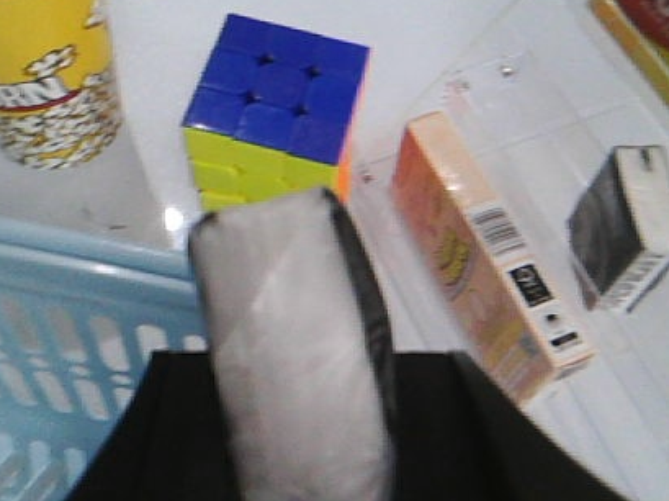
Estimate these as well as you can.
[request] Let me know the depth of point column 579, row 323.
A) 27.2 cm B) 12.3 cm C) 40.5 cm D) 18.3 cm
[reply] C
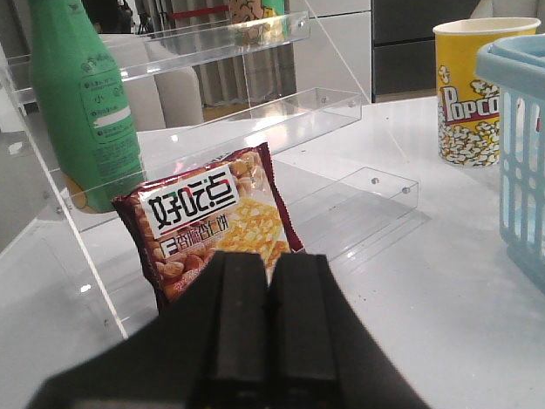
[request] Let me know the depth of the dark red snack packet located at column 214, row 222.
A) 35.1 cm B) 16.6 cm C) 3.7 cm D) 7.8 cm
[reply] A
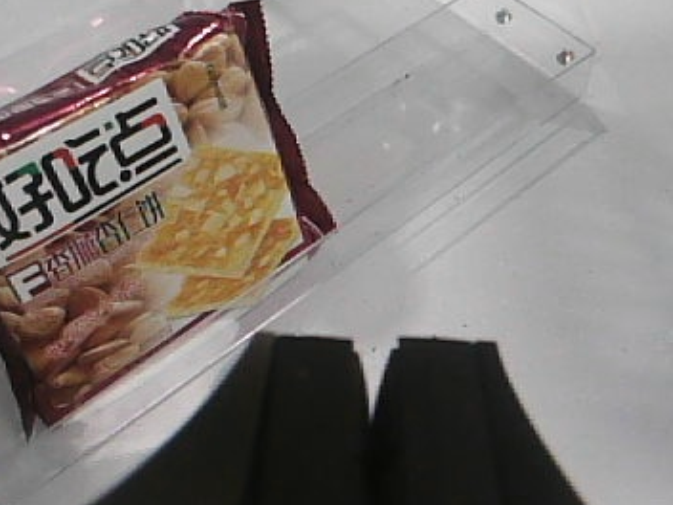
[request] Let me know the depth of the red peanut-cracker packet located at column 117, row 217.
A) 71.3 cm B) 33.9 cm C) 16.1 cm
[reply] B
